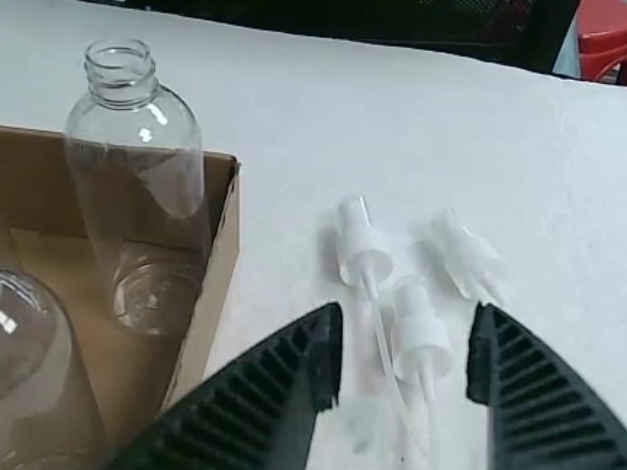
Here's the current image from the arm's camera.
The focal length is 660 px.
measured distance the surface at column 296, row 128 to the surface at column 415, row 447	9in
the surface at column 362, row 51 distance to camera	19in
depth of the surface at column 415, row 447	10in
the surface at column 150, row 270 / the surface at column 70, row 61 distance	10in
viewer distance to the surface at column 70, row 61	18in
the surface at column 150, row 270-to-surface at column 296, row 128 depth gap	6in
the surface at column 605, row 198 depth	15in
